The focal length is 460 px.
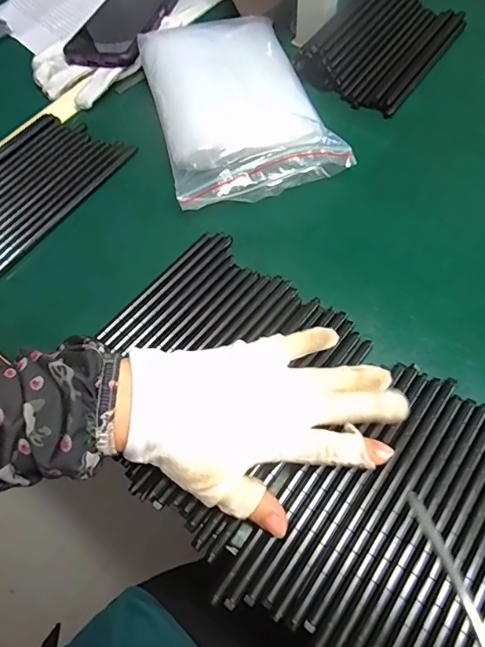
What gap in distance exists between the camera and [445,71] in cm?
46.5

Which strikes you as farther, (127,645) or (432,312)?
(127,645)

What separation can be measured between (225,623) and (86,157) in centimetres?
48.7

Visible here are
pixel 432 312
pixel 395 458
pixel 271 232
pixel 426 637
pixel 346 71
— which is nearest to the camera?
pixel 426 637

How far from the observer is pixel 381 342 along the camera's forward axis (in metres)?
0.324

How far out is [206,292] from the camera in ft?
1.137

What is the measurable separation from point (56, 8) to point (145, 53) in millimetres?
216

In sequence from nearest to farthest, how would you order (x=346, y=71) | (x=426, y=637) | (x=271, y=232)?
(x=426, y=637) < (x=271, y=232) < (x=346, y=71)

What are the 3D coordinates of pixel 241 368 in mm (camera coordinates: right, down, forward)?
(-1, 28, 288)

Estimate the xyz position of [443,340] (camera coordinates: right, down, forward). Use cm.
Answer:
(14.4, 1.2, 32.6)

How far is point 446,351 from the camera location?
1.053ft

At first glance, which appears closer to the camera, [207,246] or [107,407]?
[107,407]

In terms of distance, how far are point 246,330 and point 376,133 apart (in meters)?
0.240

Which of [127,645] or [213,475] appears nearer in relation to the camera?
[213,475]

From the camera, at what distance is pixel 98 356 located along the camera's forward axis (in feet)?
0.834

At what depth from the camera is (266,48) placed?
46.3 cm

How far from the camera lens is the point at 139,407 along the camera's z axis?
0.248 metres

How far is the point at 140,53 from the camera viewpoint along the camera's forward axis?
46.7 cm

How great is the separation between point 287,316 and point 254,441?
104mm

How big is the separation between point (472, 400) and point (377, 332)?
0.075 m

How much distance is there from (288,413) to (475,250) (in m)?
0.209

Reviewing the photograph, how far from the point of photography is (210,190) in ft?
1.219

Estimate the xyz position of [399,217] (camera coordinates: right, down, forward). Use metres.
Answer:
(0.131, -0.088, 0.382)
